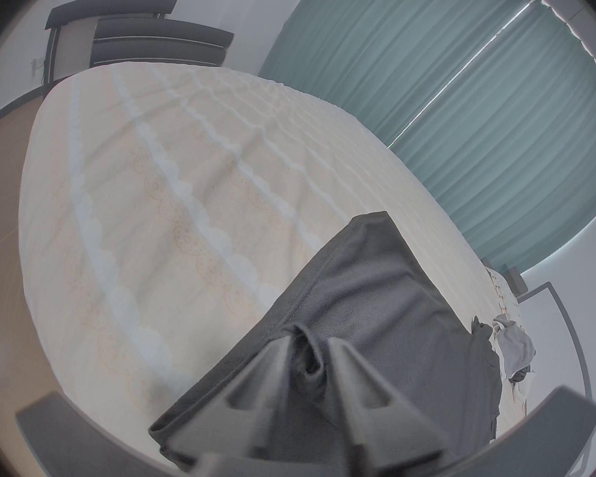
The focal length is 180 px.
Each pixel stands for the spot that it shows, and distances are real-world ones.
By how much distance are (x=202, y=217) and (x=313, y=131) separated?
36.5 cm

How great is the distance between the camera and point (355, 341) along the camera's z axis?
11.8 centimetres

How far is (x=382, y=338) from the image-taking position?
13.4cm

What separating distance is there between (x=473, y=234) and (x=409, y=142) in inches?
38.43

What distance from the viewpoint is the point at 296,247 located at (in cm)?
16.2

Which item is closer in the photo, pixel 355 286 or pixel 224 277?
pixel 224 277

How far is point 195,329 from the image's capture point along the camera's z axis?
0.090 meters

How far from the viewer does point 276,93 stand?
0.462m

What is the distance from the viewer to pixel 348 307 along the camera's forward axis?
5.36 inches

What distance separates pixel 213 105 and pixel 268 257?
27.0 centimetres

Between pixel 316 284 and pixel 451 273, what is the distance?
44.7 cm

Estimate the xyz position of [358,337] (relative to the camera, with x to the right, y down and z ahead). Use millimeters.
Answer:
(45, 74, 121)

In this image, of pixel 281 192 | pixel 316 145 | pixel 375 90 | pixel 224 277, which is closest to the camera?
pixel 224 277

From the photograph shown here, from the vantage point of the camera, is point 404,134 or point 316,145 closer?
point 316,145

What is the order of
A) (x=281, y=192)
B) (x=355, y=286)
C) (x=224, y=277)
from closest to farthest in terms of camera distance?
(x=224, y=277)
(x=355, y=286)
(x=281, y=192)

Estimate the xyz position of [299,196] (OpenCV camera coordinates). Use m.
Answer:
(0.002, -0.049, 0.208)

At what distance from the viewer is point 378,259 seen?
18.7 cm

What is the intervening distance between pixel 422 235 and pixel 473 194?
1.364m

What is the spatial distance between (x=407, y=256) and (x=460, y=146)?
153.5 centimetres

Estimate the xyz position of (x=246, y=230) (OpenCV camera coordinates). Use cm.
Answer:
(-4.2, -0.6, 14.7)

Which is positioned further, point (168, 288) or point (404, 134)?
point (404, 134)

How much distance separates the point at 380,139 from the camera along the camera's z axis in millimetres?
1355

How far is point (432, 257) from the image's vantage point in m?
0.340
